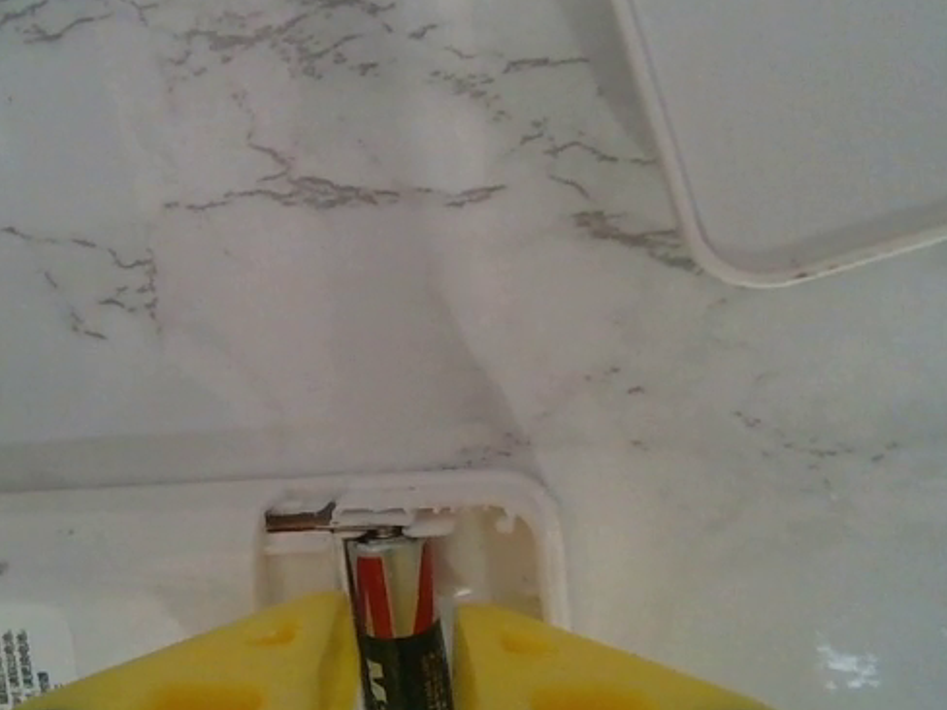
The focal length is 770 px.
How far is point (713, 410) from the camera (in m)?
0.09
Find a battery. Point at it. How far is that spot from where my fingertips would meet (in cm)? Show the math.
Where the fingertips would meet: pixel (400, 640), depth ≈ 9.3 cm
Battery: pixel (406, 677), depth ≈ 8.9 cm
Ahead = object depth − fingertip depth = 8.9 − 9.3 = -0.4 cm
Right of the fingertips ≈ 0.1 cm
Down from the fingertips ≈ 0.3 cm
Distance = √(ahead² + right² + down²) = √((-0.4)² + 0.1² + 0.3²) = 0.5 cm
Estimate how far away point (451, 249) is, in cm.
9.8
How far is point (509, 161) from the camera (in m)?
0.10
